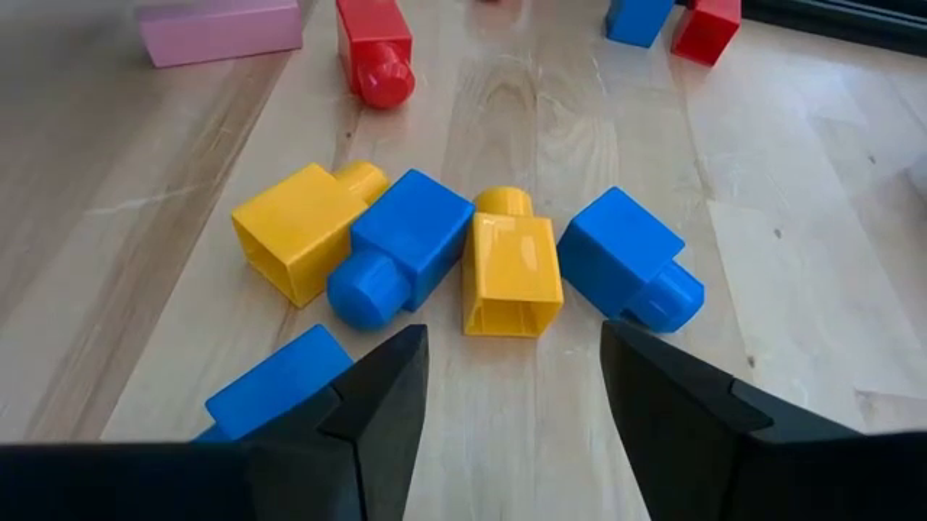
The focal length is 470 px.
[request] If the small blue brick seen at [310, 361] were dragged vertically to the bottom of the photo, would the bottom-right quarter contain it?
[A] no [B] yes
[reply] A
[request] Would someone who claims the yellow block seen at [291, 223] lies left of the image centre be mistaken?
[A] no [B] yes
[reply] A
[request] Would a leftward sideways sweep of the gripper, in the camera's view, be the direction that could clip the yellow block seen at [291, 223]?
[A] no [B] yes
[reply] B
